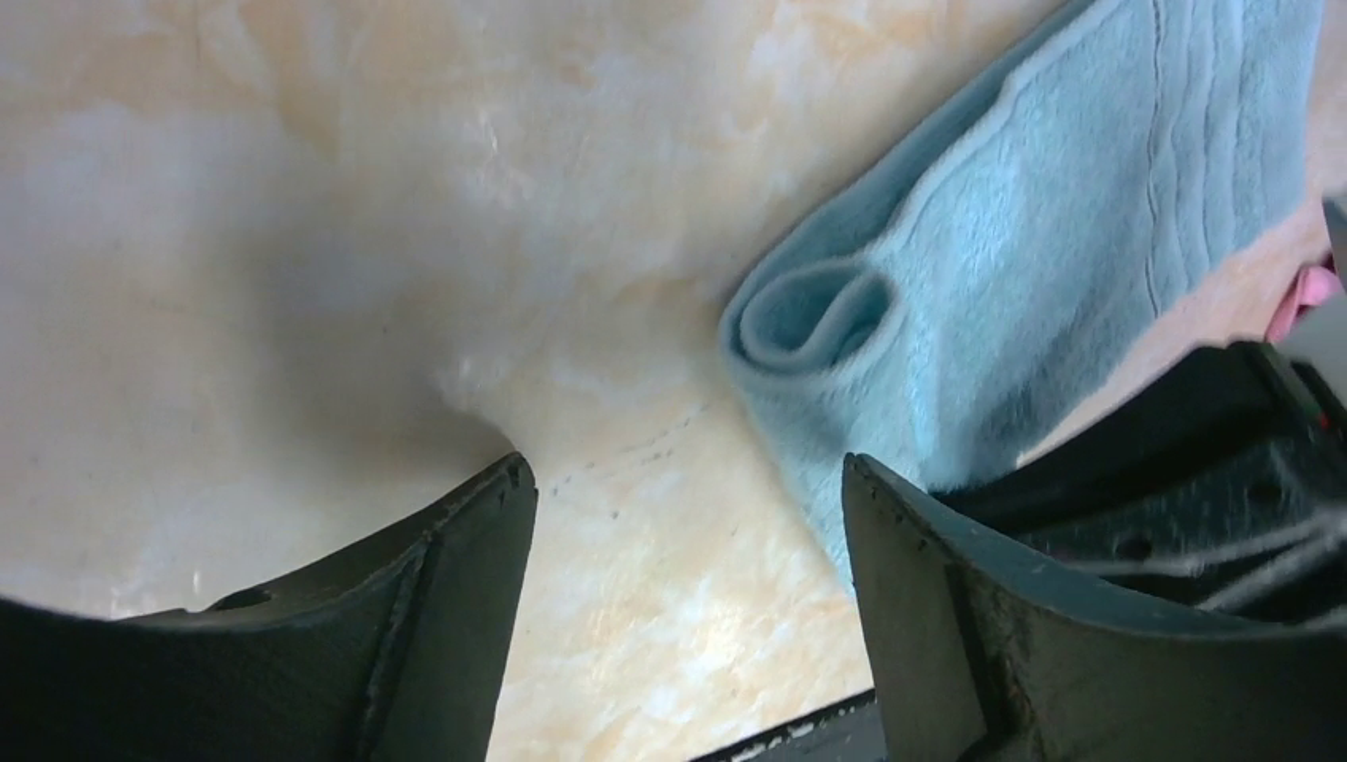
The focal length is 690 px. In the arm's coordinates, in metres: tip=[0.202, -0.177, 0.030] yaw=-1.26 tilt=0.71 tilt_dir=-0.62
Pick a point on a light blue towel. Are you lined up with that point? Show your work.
Light blue towel: pixel (952, 302)
Where the gripper would land if lowered vertically: (631, 424)
Error right in the picture ≈ 0.096 m
Error up in the picture ≈ 0.017 m
Picture right, in the arm's axes = (cos(yaw), sin(yaw)) = (cos(-1.26), sin(-1.26)) = (0.306, -0.952)
Picture up, in the arm's axes = (-sin(yaw), cos(yaw)) = (0.952, 0.306)
Move = error right × picture right + error up × picture up = 0.096 × (0.306, -0.952) + 0.017 × (0.952, 0.306) = (0.046, -0.086) m
Target = tip + move = (0.202, -0.177) + (0.046, -0.086) = (0.248, -0.263) m
Length of the move = √(0.046² + (-0.086)²) = 0.098 m
Lined up (within 0.02 m)? 0.098 ≥ 0.02, so no
